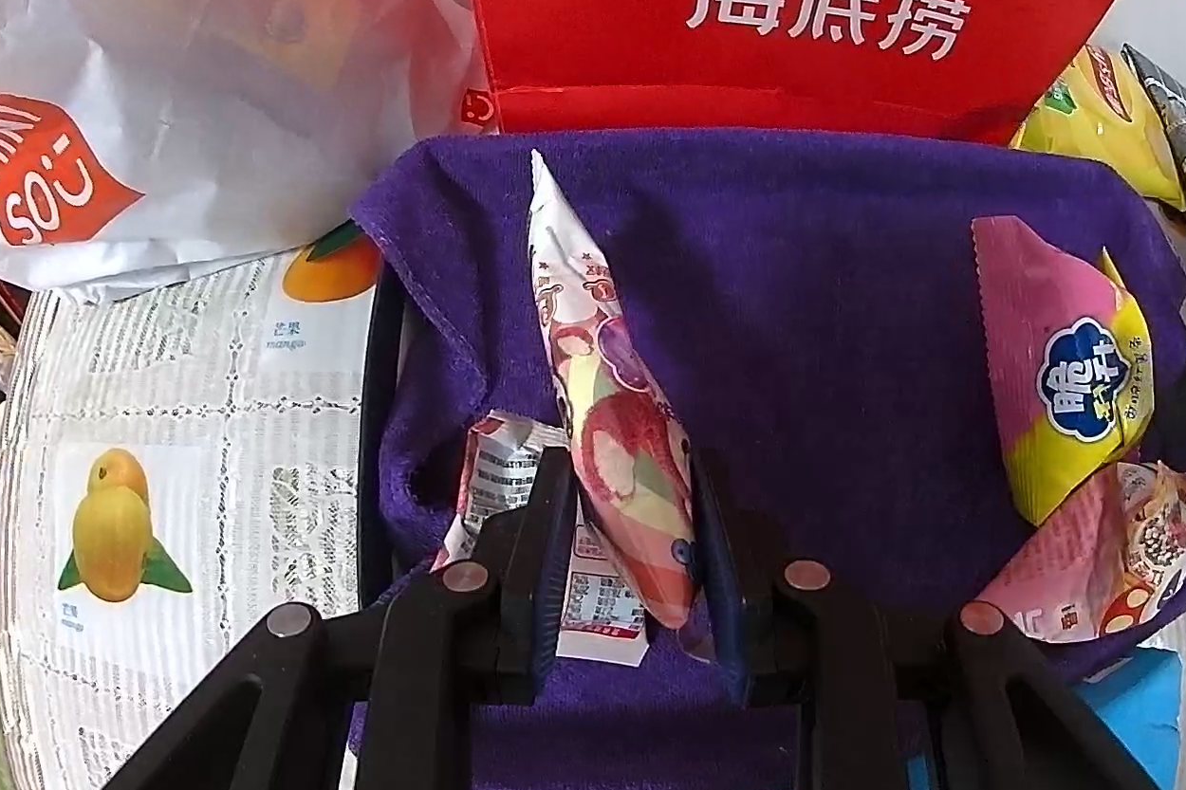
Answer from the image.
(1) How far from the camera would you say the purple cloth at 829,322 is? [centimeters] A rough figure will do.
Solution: That's 20 cm.
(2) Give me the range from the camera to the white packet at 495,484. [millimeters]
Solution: Roughly 149 mm from the viewpoint.
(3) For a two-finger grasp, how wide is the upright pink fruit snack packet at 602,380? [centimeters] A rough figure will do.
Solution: Around 2 cm across.
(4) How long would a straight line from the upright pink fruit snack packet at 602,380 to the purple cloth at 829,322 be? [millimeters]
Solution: About 120 mm.
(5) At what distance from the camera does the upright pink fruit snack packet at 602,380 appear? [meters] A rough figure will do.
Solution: 0.11 m from the camera.
